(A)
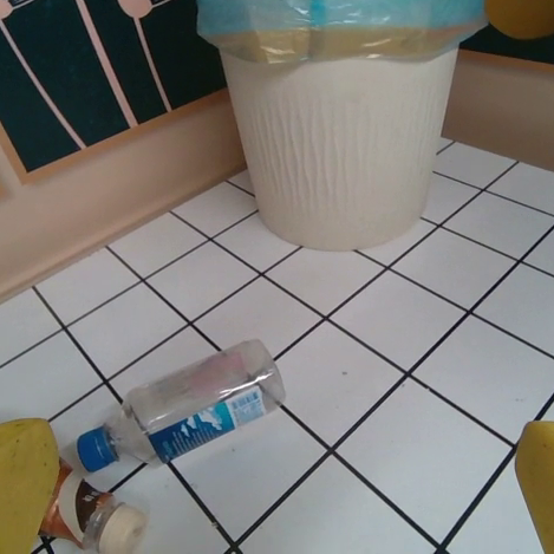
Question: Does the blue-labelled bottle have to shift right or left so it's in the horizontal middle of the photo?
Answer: right

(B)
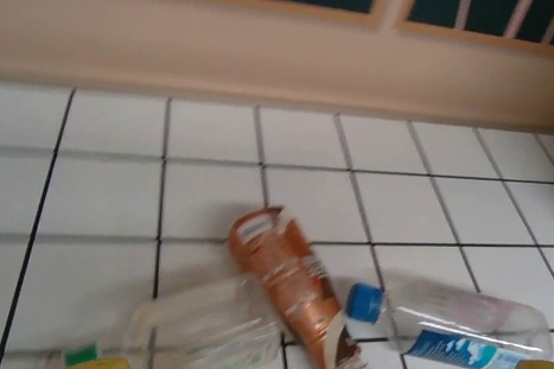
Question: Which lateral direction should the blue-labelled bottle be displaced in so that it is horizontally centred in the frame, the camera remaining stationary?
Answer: left

